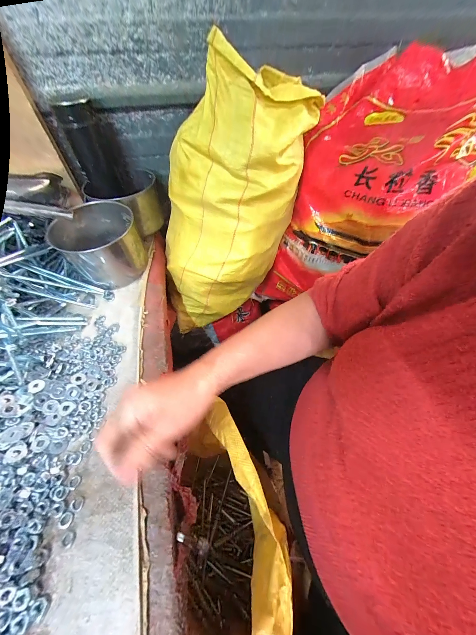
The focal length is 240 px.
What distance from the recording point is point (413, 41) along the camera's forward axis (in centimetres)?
47.9

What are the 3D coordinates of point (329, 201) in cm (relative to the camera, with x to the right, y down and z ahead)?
(16.0, -20.2, 42.4)

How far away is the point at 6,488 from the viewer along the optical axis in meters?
0.261

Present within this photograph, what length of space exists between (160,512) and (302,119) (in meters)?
0.562

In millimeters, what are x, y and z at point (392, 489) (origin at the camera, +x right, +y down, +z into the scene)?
(112, 124, 176)

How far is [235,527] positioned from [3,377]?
0.515 metres

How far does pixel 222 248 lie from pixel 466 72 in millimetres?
516

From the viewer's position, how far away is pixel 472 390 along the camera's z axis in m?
0.147

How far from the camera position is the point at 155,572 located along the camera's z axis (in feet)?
0.775

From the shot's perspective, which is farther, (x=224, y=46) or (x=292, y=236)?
(x=292, y=236)

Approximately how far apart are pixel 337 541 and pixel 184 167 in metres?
0.515

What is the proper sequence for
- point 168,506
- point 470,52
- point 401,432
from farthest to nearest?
1. point 470,52
2. point 168,506
3. point 401,432

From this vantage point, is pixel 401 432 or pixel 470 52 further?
pixel 470 52

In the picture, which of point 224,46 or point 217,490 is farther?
point 217,490

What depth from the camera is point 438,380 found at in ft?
0.539

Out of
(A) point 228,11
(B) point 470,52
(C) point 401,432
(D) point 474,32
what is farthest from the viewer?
(D) point 474,32

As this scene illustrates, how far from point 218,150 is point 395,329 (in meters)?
0.338

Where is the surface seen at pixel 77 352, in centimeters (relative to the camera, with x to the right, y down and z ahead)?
(-24.0, 5.3, 36.4)

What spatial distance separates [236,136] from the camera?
343 millimetres

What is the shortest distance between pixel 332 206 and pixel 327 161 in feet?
0.320

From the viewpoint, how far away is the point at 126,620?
216mm

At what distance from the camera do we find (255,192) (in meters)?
0.393

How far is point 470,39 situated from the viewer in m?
0.560
